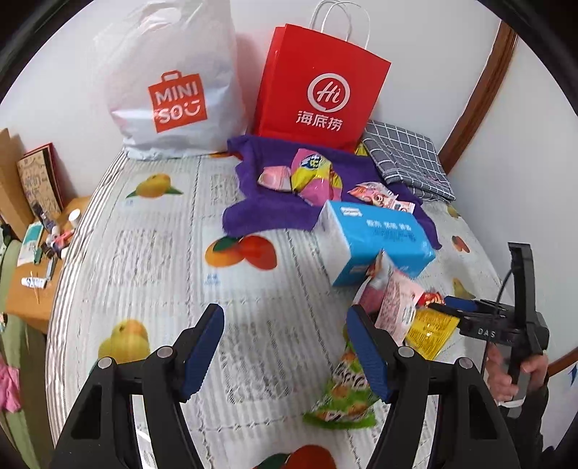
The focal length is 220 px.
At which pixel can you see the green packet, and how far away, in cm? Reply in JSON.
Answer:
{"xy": [346, 393], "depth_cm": 14.4}

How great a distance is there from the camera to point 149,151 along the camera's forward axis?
0.320 metres

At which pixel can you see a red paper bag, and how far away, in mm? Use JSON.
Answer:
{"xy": [318, 93], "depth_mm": 335}

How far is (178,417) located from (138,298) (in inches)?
7.21

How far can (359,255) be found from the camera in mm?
220

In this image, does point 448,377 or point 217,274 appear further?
point 217,274

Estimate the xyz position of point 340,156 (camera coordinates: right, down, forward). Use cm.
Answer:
(12.2, -20.5, 44.0)

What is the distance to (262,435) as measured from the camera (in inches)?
5.35

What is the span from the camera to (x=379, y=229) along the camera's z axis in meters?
0.247

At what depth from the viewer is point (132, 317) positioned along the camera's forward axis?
0.563 ft

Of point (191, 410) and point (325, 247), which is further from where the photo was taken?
point (325, 247)

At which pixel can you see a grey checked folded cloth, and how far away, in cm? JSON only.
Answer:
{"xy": [408, 158], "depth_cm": 50.2}

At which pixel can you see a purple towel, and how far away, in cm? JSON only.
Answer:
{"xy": [267, 209], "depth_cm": 26.3}

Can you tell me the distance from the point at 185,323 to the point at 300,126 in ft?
1.298

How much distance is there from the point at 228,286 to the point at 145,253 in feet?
0.351

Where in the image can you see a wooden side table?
[24,301]

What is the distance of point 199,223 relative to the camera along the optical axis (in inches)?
10.45

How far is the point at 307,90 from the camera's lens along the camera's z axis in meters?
0.327

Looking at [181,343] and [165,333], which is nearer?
[181,343]

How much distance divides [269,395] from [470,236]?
0.630m

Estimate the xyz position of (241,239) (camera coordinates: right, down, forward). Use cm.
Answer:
(-5.2, -1.3, 26.4)

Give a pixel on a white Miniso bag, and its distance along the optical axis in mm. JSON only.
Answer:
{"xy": [169, 86], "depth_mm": 238}

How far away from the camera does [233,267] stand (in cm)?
23.8
